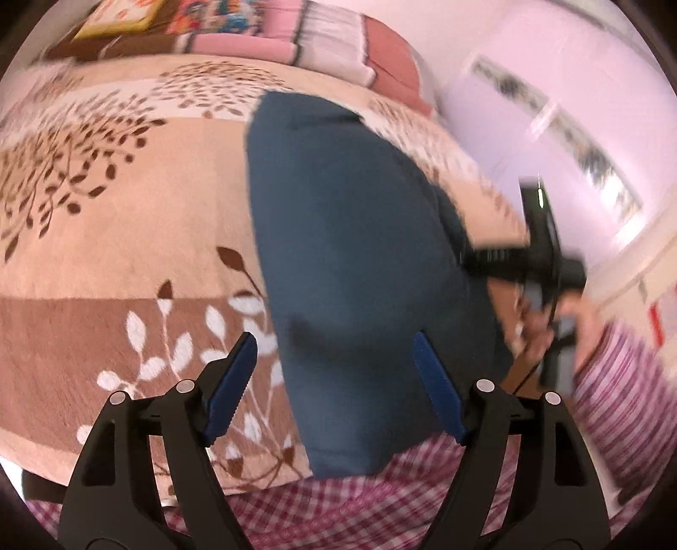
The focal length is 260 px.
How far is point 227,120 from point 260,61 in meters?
0.525

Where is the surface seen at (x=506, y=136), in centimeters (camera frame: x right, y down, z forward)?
(105.7, -84.2, 118.2)

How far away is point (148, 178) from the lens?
9.19 inches

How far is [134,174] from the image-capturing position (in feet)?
0.741

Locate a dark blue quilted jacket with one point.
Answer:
[355,262]

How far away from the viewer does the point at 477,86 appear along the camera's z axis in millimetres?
1269

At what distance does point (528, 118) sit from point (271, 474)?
6.032ft

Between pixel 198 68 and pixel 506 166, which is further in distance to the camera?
pixel 506 166

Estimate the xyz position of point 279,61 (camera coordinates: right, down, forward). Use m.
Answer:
(-0.188, -0.714, 0.649)

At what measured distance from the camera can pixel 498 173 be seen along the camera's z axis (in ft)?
4.194

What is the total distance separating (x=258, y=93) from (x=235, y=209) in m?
0.366

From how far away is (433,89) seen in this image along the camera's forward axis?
45.80 inches

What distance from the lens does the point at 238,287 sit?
0.223 meters

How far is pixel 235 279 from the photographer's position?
0.225 m

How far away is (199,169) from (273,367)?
249mm

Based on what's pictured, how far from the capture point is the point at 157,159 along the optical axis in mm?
252

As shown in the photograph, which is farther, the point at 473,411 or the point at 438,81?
the point at 438,81

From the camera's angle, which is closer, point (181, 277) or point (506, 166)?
point (181, 277)
